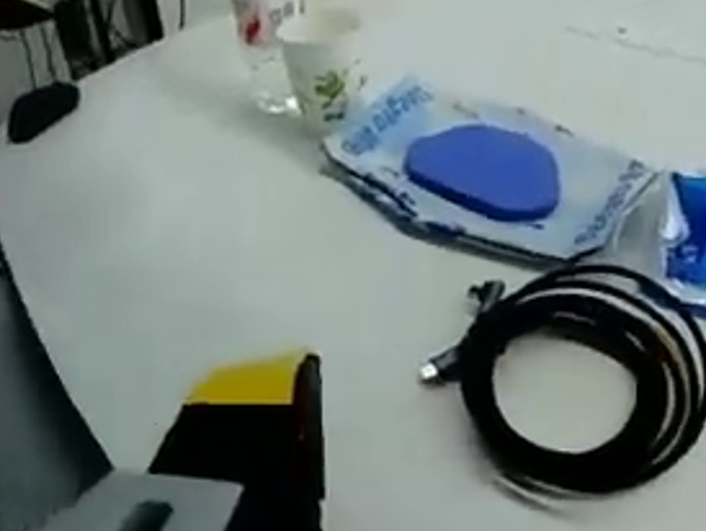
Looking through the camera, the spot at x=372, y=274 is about 312 millimeters away.
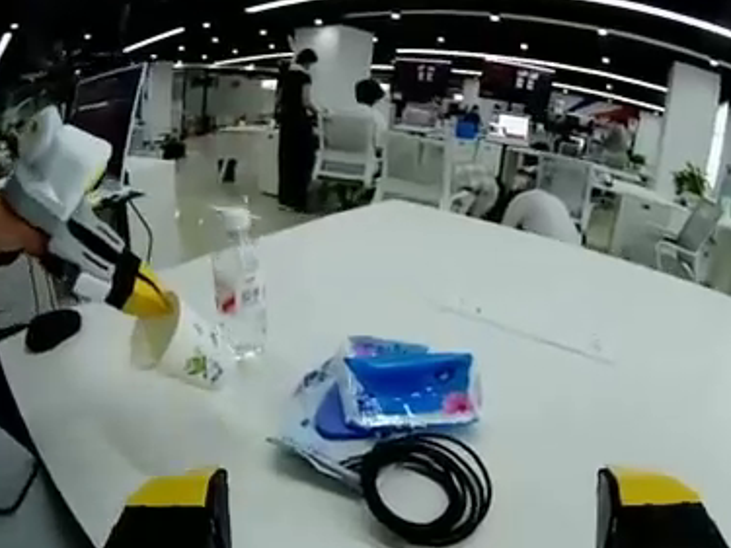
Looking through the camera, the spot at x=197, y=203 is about 4052 millimeters away.
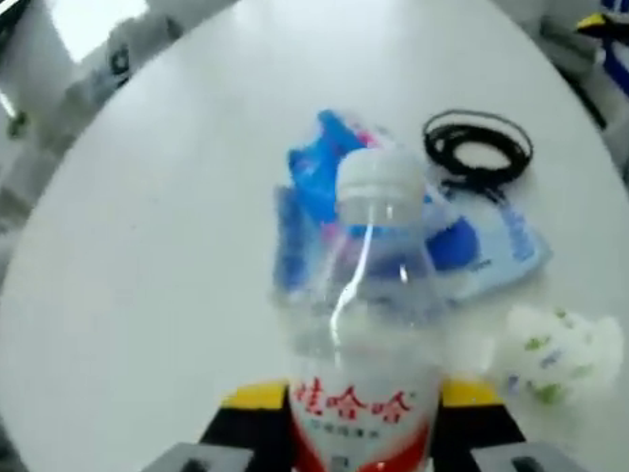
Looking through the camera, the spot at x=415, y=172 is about 88 millimeters away.
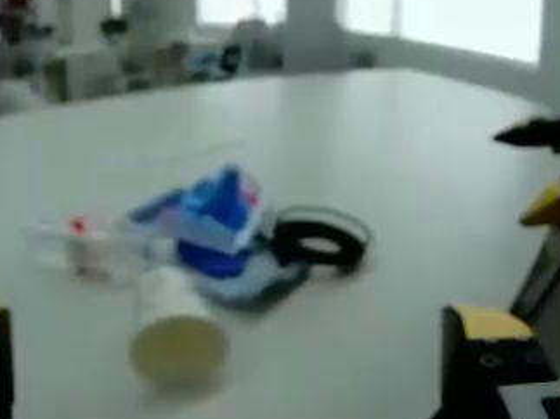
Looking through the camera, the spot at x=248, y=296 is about 320 millimeters away.
